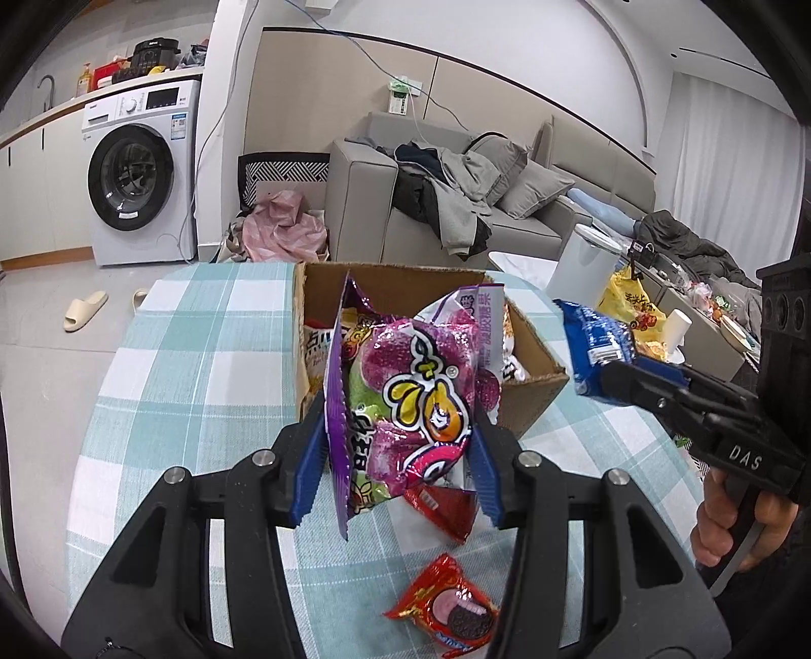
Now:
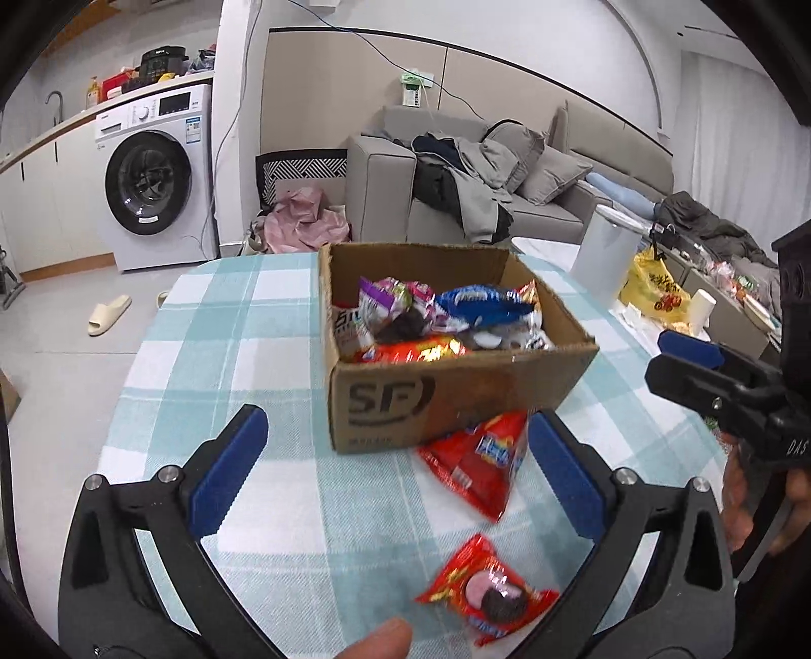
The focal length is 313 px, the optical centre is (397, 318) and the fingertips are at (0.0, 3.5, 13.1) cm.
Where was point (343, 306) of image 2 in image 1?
[316, 326]
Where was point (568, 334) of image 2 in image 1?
[539, 362]
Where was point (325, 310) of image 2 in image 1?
[297, 330]
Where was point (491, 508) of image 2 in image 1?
[457, 529]
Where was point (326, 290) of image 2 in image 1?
[299, 311]
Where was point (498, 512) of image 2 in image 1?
[464, 533]
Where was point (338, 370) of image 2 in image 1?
[309, 399]
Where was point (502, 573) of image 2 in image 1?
[468, 592]
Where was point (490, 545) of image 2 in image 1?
[456, 564]
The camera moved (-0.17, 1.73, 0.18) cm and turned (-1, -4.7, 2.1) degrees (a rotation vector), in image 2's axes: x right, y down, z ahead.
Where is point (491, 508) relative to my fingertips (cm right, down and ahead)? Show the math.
Same point in image 1: (457, 529)
Lens distortion: too large to triangulate
Estimated depth ≈ 22.4 cm
Right of the camera ≈ 8.1 cm
Down from the camera ≈ 16.3 cm
Offset = (right, down, depth) - fingertips = (8.1, 16.3, 22.4) - (0.0, 3.5, 13.1) = (8.1, 12.8, 9.3) cm
Between the fingers? no
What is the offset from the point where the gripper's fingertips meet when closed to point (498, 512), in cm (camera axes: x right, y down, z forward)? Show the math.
Same point in image 1: (464, 533)
Lens distortion: too large to triangulate
Estimated depth ≈ 22.3 cm
Right of the camera ≈ 8.8 cm
Down from the camera ≈ 16.9 cm
Offset = (right, down, depth) - fingertips = (8.8, 16.9, 22.3) - (0.0, 3.5, 13.1) = (8.8, 13.4, 9.2) cm
Between the fingers? no
